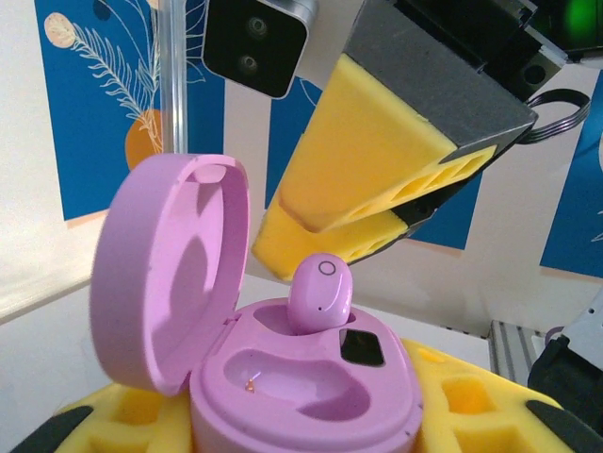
[request] Is the distance from the camera to the point at column 34, row 400 smaller than the distance from the camera to the point at column 497, row 120?
[reply] no
[request] Between the open charging case @ column 311, row 401 and the point at column 30, row 210, which is nearer the lens?
[reply] open charging case @ column 311, row 401
[request] Report the depth value at the point at column 153, row 429. (in cm) Round it.
[reply] 6
[request] Determine whether the point at column 100, row 75 or the point at column 203, row 345 is closer to the camera.
[reply] point at column 203, row 345
[request] How far apart are the point at column 203, row 345 and the point at column 153, row 429 in real space, point to point? (in cm) Round it.
[reply] 2
